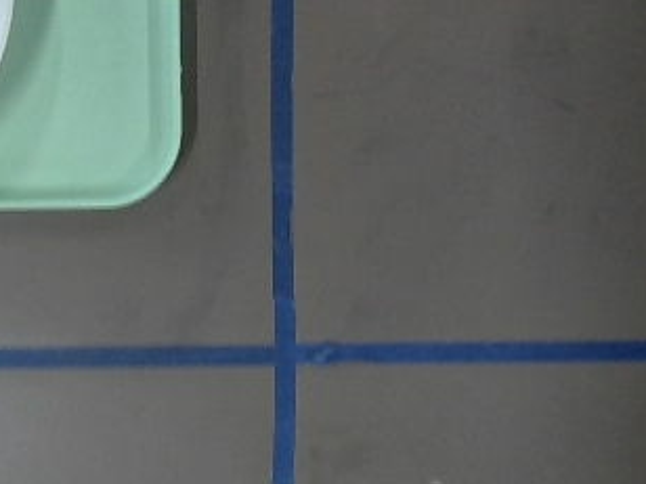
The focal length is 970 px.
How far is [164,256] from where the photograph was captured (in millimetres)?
452

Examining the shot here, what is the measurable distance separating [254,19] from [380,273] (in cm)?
13.1

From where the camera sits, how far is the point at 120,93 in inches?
17.47

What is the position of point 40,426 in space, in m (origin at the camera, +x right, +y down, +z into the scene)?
(-0.134, 0.088, 0.448)

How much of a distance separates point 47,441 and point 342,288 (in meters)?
0.159

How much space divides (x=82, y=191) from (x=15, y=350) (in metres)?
0.082

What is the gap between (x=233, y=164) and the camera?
0.454 m

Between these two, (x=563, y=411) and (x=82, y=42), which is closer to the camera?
(x=82, y=42)

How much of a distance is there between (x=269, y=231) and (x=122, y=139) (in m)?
0.080

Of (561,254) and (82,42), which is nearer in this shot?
(82,42)

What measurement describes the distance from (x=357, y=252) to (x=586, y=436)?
0.470 feet

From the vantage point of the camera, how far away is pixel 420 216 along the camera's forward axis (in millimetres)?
468

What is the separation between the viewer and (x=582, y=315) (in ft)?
1.577

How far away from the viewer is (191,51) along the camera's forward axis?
449mm

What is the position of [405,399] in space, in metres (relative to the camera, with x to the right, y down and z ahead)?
(0.039, 0.075, 0.471)

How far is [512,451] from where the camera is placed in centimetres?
48.0

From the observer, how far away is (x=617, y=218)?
0.480 meters

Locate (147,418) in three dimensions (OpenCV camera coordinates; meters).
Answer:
(-0.083, 0.084, 0.455)

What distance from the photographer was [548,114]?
473mm

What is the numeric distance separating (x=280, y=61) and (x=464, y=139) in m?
0.093
